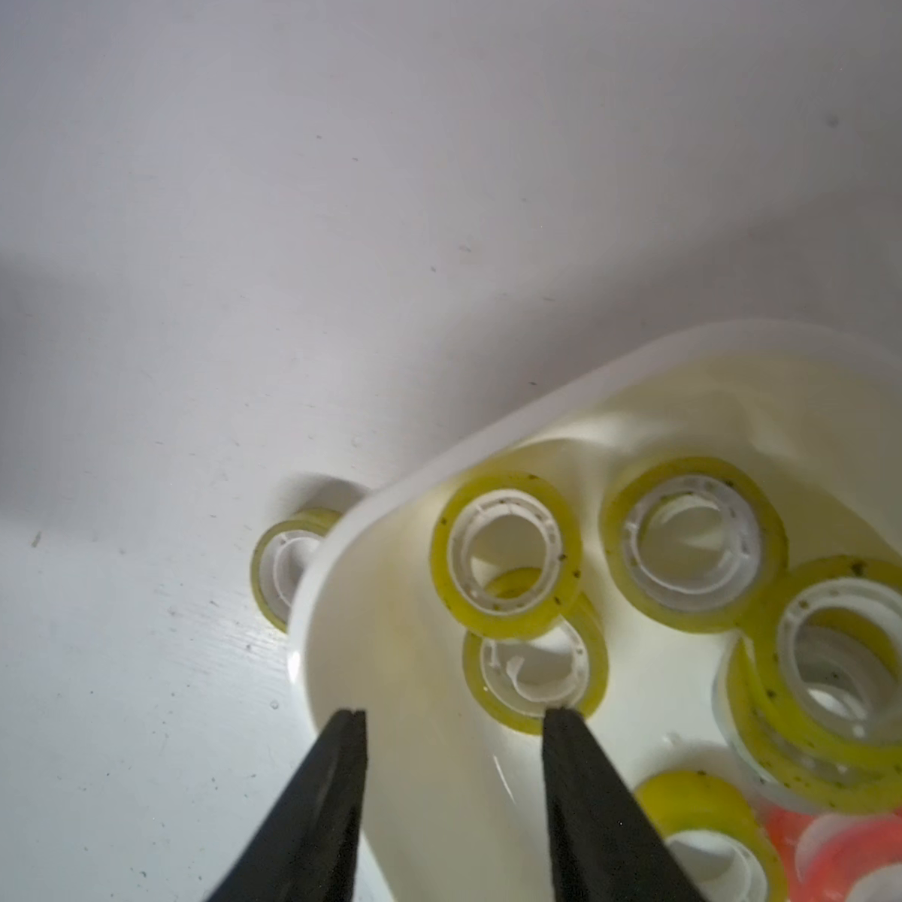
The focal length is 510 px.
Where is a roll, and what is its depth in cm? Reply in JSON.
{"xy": [289, 543], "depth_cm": 18.6}
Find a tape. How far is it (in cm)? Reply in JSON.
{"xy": [700, 603], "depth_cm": 14.1}
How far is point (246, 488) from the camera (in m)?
0.202
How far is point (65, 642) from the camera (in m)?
0.225
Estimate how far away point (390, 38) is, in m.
0.176
